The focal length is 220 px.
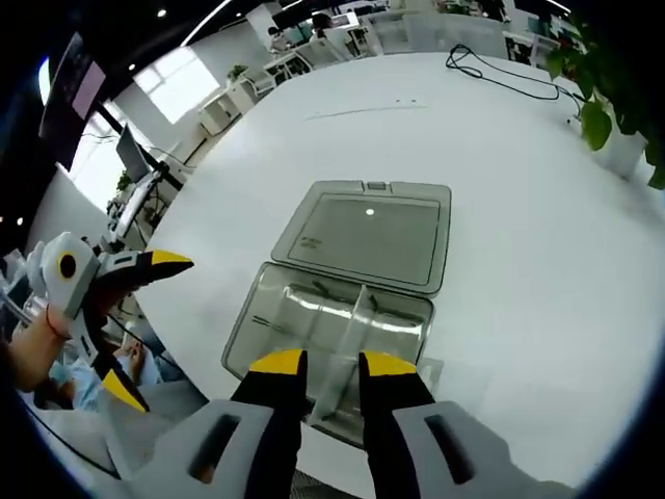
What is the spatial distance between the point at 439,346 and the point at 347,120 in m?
0.415

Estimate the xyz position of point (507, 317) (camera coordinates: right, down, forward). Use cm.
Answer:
(14.9, 5.5, 13.9)

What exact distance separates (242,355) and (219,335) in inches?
3.25

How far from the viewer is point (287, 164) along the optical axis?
36.9 cm

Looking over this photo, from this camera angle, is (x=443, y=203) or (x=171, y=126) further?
(x=171, y=126)

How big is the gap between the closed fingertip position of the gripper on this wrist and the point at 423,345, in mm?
54

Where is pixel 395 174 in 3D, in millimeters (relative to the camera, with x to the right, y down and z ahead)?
(79, -103, 262)

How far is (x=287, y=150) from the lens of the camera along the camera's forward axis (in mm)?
401

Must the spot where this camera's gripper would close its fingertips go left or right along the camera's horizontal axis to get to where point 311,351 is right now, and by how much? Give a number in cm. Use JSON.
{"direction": "left", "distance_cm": 2.5}

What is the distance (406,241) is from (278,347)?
16.2 cm

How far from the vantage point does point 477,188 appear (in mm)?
206

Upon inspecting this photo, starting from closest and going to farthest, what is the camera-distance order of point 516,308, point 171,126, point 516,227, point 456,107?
point 516,308 < point 516,227 < point 456,107 < point 171,126

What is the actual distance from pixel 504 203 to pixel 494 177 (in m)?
0.043

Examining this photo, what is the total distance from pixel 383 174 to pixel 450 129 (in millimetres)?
148

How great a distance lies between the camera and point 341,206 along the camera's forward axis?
235mm

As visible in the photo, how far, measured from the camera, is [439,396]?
0.438 ft

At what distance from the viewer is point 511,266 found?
15.6 centimetres

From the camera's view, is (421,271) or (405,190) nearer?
(421,271)

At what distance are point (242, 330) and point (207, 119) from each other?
4.866 meters

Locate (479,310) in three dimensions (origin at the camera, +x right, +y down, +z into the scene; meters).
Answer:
(0.125, 0.048, 0.154)

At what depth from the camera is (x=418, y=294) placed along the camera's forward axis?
0.477 ft

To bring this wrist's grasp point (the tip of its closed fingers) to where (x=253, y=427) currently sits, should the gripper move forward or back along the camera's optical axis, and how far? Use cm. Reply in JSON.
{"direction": "back", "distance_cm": 8.5}

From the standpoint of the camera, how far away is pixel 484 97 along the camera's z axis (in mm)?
284

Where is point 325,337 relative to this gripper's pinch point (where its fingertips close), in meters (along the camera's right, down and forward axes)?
(-0.011, 0.016, 0.069)

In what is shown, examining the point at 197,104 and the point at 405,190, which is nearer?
the point at 405,190

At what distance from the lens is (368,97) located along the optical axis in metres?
0.410

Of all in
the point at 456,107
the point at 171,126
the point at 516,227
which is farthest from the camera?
the point at 171,126
